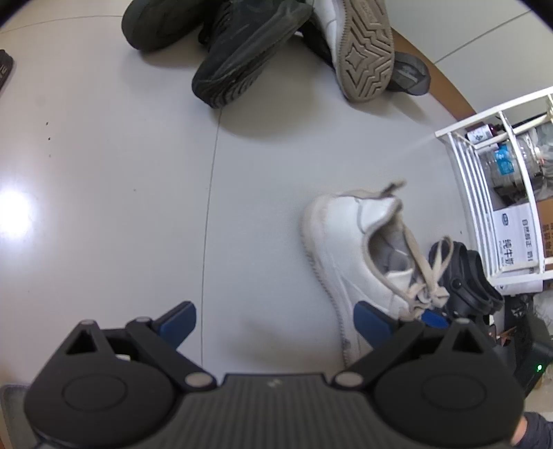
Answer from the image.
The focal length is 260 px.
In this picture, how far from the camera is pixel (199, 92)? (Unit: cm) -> Around 22.3 centimeters.
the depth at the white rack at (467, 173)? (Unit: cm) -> Somewhere near 59.8 centimeters.
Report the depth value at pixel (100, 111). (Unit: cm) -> Its depth is about 21.1 centimeters.
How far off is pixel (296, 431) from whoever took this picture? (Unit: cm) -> Roughly 4.1 centimeters.
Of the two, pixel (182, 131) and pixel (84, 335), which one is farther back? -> Pixel (182, 131) sits farther back.
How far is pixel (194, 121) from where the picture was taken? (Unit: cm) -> Estimated at 26.4 centimeters.
